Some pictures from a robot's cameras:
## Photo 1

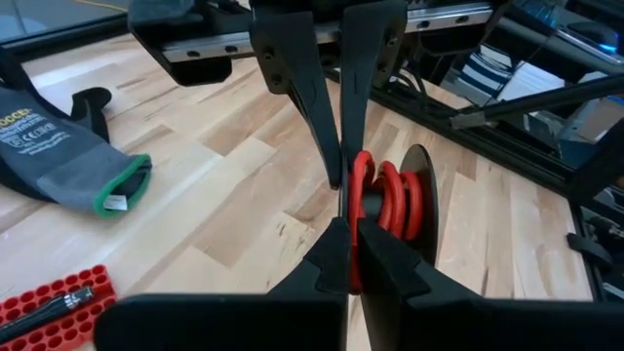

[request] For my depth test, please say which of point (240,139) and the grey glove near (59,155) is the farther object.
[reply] point (240,139)
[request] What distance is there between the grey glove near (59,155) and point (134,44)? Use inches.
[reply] around 10.3 inches
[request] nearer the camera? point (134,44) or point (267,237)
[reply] point (267,237)
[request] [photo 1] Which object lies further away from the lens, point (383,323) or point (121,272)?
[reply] point (121,272)
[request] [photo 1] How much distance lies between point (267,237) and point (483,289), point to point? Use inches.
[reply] around 9.2 inches
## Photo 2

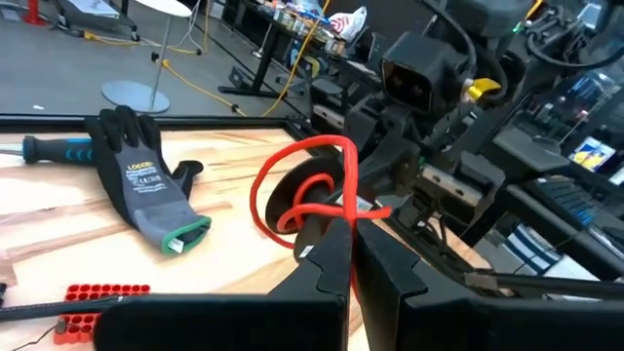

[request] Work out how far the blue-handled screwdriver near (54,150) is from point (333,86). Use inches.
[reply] around 13.5 inches
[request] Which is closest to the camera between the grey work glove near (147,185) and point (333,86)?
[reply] point (333,86)
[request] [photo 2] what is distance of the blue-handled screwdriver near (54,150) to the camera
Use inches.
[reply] around 14.7 inches
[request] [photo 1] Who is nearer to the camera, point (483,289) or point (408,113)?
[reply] point (483,289)
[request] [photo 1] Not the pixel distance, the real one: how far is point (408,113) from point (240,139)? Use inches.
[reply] around 11.5 inches
